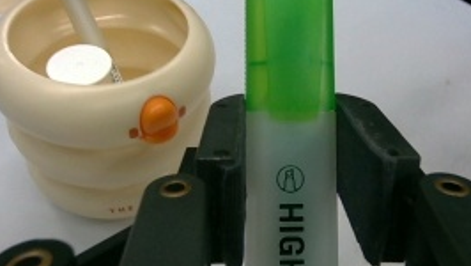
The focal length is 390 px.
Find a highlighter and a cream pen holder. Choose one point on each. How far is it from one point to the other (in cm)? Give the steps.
Highlighter: pixel (291, 121), depth ≈ 8.4 cm
Cream pen holder: pixel (103, 137), depth ≈ 15.6 cm
Gap in the image plane ≈ 7.1 cm
Depth gap = 15.6 - 8.4 = 7.2 cm
Total distance = sqrt(gap in the image plane^2 + depth gap^2) = sqrt(7.1^2 + 7.2^2) = 10.1 cm
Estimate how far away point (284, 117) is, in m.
0.084
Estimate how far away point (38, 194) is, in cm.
21.9
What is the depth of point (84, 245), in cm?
20.4
